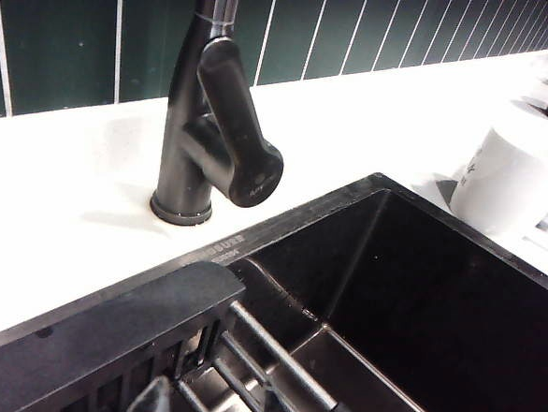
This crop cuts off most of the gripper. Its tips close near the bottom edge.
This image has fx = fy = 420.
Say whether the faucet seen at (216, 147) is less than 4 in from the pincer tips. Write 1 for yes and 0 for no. 0
